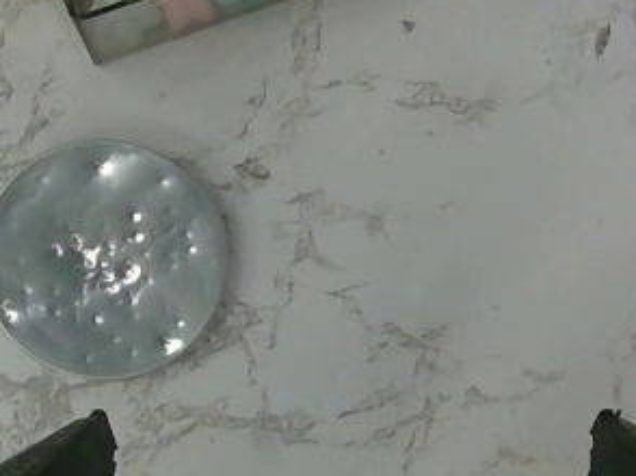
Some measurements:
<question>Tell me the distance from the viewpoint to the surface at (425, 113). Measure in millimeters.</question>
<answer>333</answer>
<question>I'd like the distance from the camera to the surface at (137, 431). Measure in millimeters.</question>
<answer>310</answer>
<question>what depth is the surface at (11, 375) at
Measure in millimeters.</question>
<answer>305</answer>
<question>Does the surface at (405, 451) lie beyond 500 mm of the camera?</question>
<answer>nope</answer>
